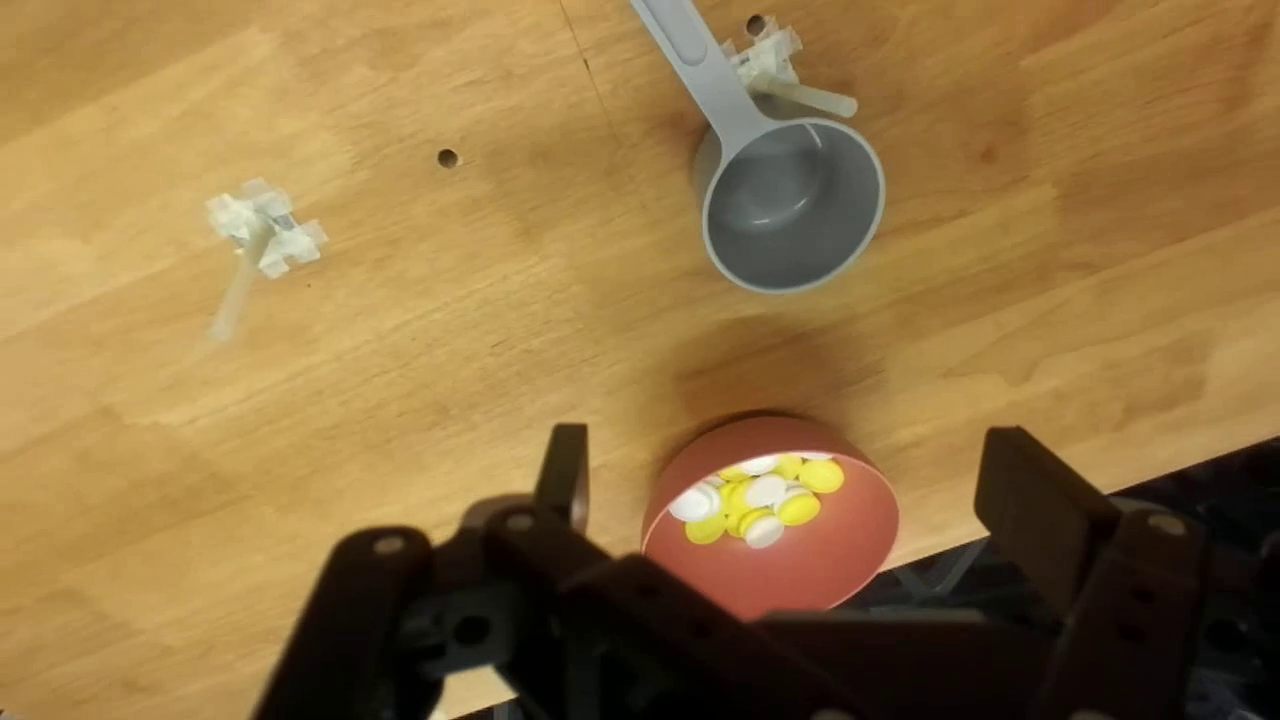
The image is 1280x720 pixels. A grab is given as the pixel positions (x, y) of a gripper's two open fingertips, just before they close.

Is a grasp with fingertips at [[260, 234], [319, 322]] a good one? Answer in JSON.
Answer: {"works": false, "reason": "misses"}

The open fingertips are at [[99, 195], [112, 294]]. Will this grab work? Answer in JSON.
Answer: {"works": false, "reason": "misses"}

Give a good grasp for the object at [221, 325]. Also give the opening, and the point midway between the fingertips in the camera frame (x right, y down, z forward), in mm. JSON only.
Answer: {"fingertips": [[206, 267], [242, 325]], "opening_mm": 30, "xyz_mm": [-180, -28, 316]}

